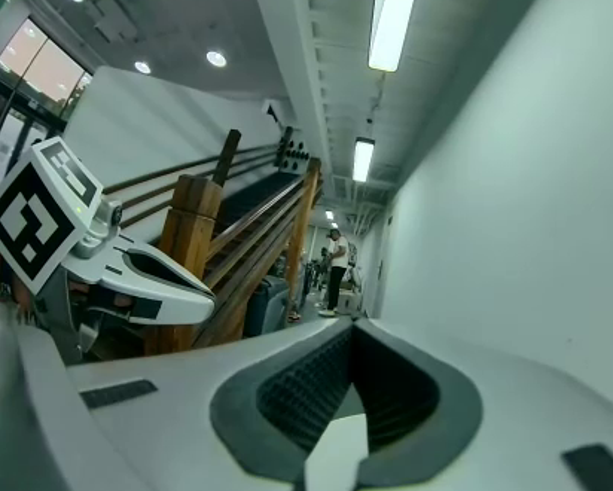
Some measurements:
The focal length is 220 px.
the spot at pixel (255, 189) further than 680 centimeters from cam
no
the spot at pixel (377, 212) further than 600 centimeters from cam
no
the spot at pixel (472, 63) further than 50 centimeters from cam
yes
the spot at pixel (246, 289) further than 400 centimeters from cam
no
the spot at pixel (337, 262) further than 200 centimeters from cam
yes
